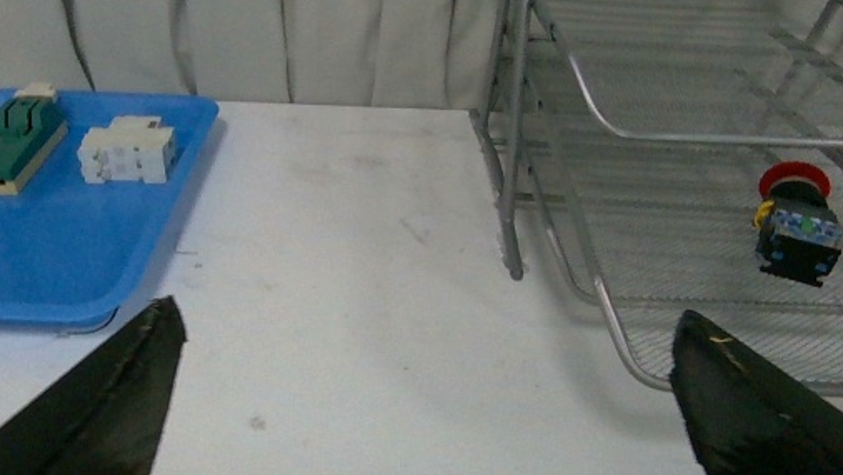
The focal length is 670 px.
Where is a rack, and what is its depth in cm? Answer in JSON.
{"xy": [598, 120], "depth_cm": 37.9}
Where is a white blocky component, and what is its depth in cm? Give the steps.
Position in the image: (132, 147)
Endpoints: (79, 150), (175, 150)
Apparent size = 175 - 79 = 96 px
Real size: about 8.4 cm
Depth = focal length * real size / apparent size = 670 * 8.4 / 96 = 58.6 cm
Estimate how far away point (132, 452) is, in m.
0.084
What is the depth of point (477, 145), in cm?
68.5
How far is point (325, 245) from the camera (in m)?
0.536
